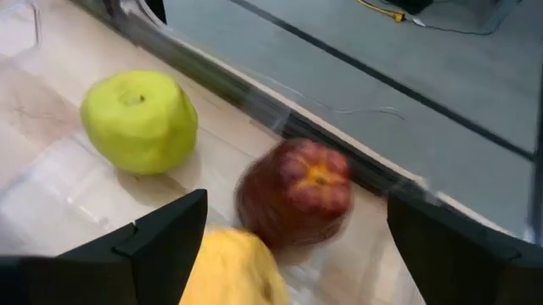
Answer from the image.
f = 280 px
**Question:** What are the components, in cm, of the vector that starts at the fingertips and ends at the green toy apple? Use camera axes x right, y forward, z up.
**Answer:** (-9.3, 6.3, 3.9)

